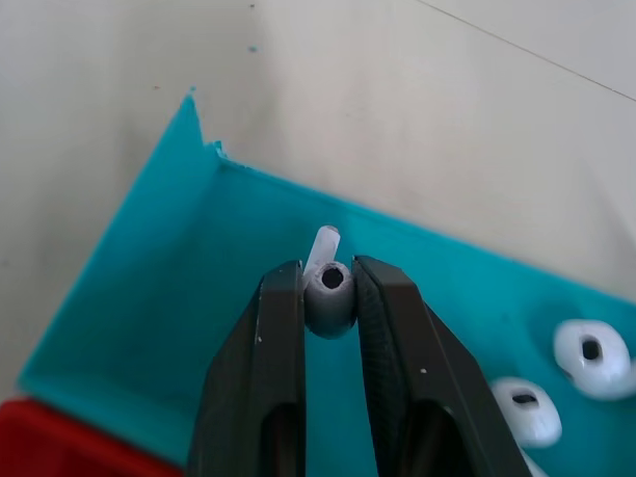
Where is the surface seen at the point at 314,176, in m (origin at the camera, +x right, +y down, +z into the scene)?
(-0.001, -0.022, 0.147)

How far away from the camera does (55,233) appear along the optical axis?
122 millimetres

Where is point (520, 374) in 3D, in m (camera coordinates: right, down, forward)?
(0.064, 0.043, 0.131)

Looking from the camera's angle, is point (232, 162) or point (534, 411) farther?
point (232, 162)

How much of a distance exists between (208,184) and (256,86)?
0.049 meters

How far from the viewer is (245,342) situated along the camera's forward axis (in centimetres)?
6.6

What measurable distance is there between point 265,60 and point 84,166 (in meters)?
0.080

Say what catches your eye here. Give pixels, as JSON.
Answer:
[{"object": "teal tray", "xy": [168, 335]}]

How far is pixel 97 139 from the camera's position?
5.42 inches

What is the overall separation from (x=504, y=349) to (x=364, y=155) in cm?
8.2

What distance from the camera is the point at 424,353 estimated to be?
2.40 inches

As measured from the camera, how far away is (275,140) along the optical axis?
150 mm

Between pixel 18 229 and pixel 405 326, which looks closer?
pixel 405 326

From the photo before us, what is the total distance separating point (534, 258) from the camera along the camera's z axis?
146 millimetres

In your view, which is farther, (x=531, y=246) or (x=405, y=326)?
(x=531, y=246)

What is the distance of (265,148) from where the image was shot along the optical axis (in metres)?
0.148

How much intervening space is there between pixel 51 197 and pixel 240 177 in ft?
0.199

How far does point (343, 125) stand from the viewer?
157mm
